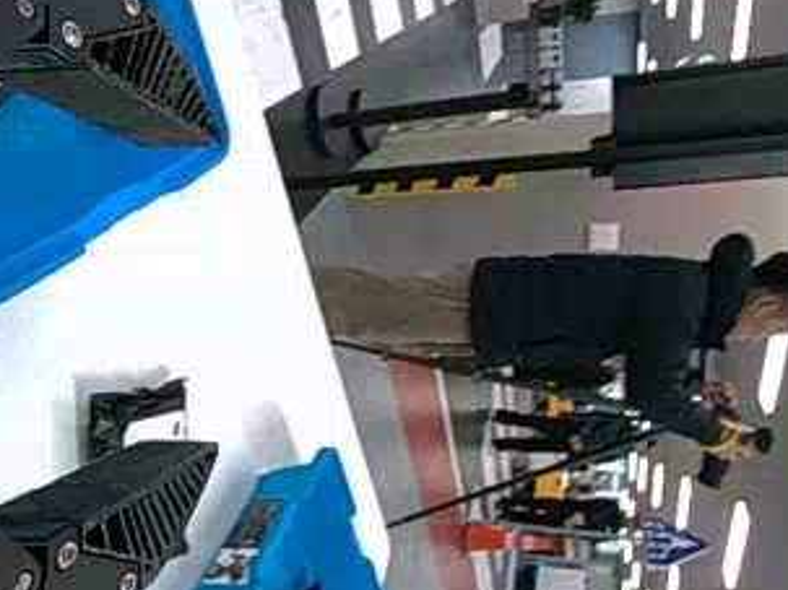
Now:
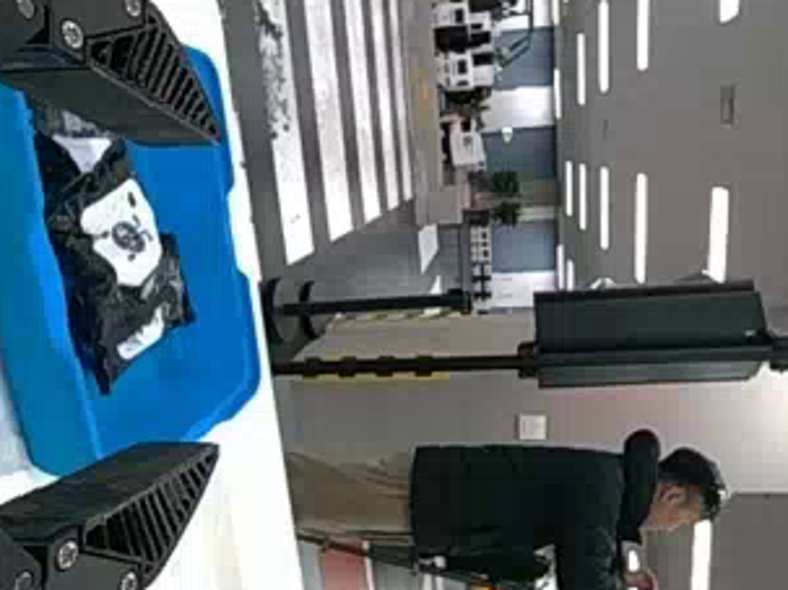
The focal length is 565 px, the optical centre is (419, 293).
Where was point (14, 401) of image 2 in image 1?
out of view
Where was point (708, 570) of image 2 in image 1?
[781, 376]
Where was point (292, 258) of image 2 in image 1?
[335, 62]
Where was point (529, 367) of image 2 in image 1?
[604, 164]
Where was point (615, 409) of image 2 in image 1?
[703, 212]
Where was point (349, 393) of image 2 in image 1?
[406, 206]
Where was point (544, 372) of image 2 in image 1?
[622, 170]
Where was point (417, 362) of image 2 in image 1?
[480, 165]
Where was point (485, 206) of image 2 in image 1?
[555, 2]
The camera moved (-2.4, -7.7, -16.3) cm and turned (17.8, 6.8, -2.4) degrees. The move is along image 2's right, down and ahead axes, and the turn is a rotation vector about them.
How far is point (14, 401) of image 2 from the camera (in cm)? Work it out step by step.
In image 1: out of view, so can't triangulate
Depth ≈ 37.2 cm
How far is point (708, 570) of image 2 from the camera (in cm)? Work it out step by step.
In image 1: (781, 376)
Lens distortion: small
Without the rotation = (781, 376) rotated by (-17.8, -6.8, 2.4) degrees = (716, 573)
Parallax in x = 716 − 708 = 8 px, too small to triangulate
Depth ≈ 463.3 cm
